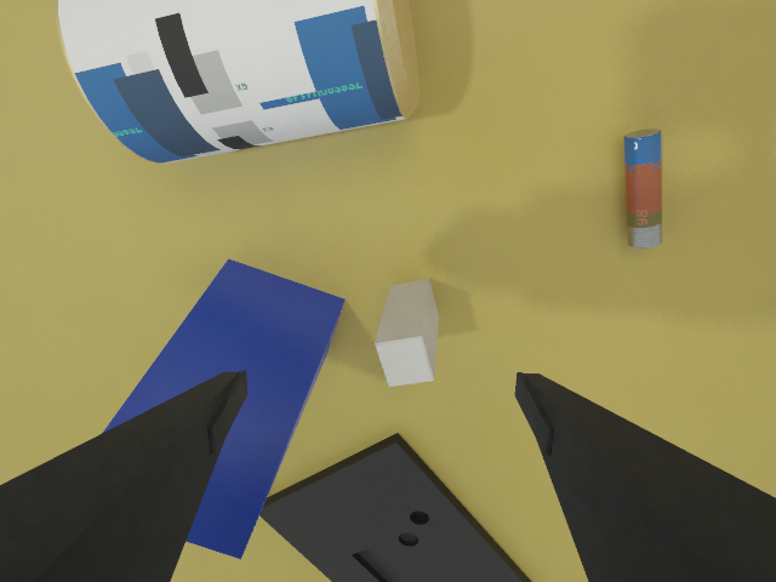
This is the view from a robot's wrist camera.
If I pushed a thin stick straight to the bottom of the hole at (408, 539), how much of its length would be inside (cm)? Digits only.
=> 0.4
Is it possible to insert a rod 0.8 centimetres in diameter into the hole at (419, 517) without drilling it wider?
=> Yes.
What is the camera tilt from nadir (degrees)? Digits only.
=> 27
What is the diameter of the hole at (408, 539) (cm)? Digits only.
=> 1.4
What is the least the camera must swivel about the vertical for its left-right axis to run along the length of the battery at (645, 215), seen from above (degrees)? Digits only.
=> 77
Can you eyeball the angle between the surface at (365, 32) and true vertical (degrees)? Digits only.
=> 81
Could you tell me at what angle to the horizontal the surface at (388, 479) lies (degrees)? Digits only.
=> 0
